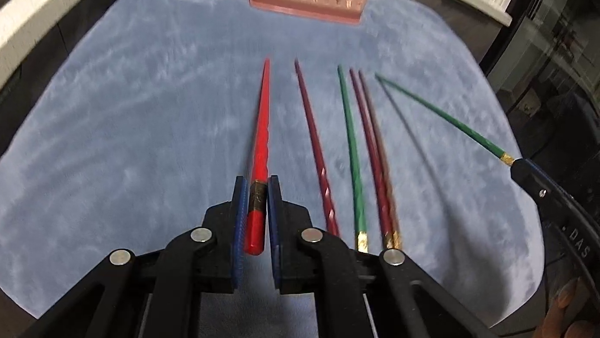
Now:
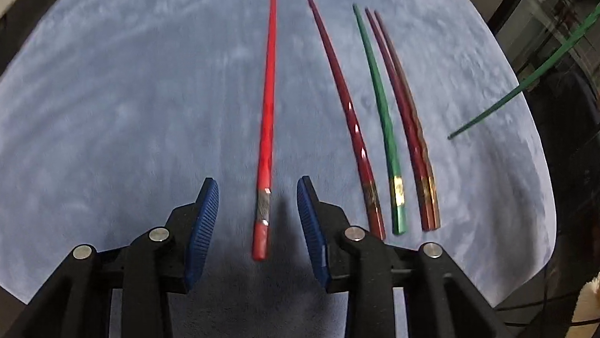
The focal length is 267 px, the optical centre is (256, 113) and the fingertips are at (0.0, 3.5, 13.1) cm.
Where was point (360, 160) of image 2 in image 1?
[328, 220]
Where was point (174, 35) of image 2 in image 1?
[172, 104]
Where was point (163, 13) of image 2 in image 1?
[163, 81]
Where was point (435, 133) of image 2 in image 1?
[407, 189]
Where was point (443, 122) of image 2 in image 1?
[417, 177]
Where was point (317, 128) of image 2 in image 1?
[292, 192]
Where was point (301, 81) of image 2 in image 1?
[281, 149]
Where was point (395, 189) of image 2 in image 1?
[358, 244]
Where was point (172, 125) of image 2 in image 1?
[169, 188]
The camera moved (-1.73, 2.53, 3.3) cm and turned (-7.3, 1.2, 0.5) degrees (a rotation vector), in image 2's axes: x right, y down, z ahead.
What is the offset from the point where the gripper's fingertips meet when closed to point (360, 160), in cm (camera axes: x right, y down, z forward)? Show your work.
In image 1: (328, 220)
Lens distortion: small
With the camera's turn undone = (328, 220) rotated by (7.3, -1.2, -0.5) degrees = (320, 181)
Parallax in x = 320 - 360 = -40 px
Pixels from centre = 320 - 256 = 64 px
Depth = (focal length * move right - pixels from centre * move ahead) / parallax = (267 * (-1.73) - 64 * 3.3) / (-40) = (-461.91 - 211.2) / (-40) = -673.11 / (-40) = 16.8 cm
Right of the camera ≈ 7.0 cm
Down from the camera ≈ 3.1 cm
From the fingertips = (right, down, depth) - fingertips = (7.0, 3.1, 16.8) - (0.0, 3.5, 13.1) = (7.0, -0.4, 3.7) cm
Would closing now pinch that exact spot? no
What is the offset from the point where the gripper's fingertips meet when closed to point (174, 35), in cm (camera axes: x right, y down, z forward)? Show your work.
In image 1: (172, 104)
Lens distortion: too large to triangulate
Depth ≈ 20.5 cm
Right of the camera ≈ -6.8 cm
Down from the camera ≈ -6.4 cm
From the fingertips = (right, down, depth) - fingertips = (-6.8, -6.4, 20.5) - (0.0, 3.5, 13.1) = (-6.8, -9.9, 7.4) cm
Would closing now pinch that exact spot? no
